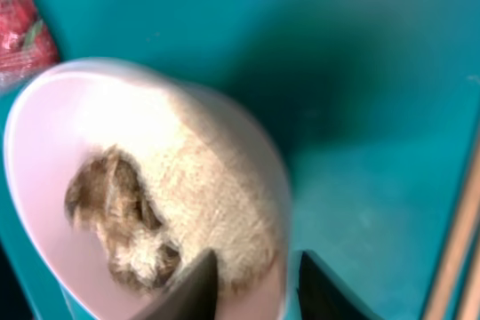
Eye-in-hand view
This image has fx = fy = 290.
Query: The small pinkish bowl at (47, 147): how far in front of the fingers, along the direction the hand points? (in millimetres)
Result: 39
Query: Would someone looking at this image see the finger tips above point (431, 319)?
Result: yes
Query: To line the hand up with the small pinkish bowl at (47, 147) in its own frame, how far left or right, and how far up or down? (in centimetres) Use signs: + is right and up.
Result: -8.8, 2.6
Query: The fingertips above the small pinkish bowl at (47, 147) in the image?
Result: no
